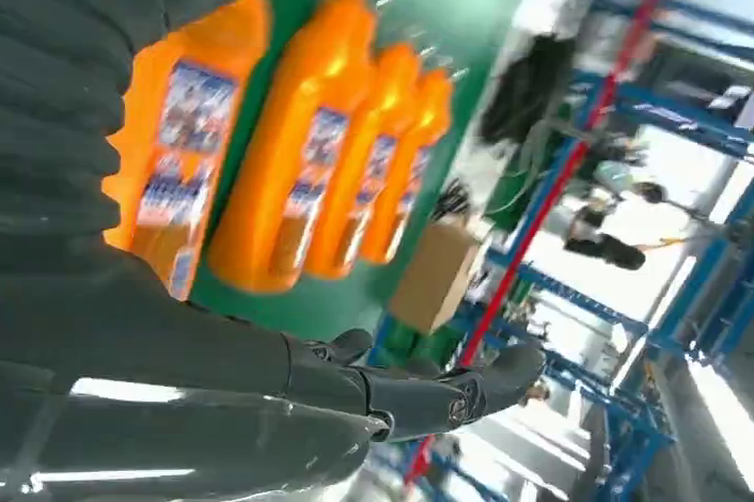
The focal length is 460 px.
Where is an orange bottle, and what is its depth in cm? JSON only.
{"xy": [324, 74], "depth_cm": 38.4}
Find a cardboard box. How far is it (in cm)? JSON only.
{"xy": [424, 301], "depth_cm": 103.6}
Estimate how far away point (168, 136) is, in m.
0.27
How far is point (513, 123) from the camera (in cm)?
100.6
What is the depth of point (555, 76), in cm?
105.9
